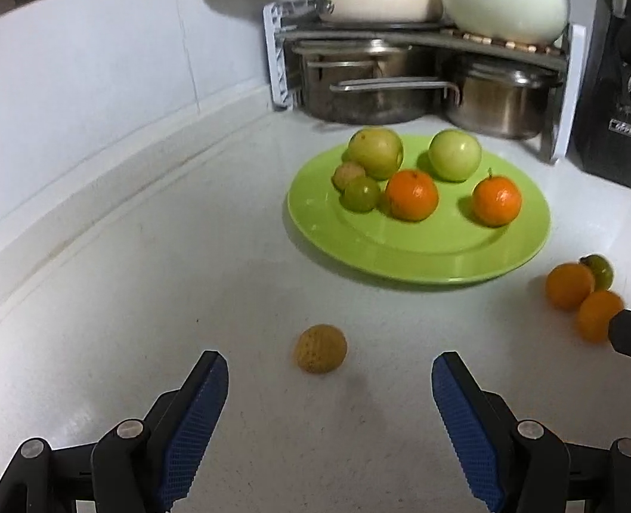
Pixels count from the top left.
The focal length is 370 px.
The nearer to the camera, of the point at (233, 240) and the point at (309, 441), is the point at (309, 441).
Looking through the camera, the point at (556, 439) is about 6.3 cm away.
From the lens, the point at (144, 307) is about 24.5 cm away.
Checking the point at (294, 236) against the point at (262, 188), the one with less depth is the point at (294, 236).
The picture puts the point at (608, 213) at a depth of 28.2 cm.
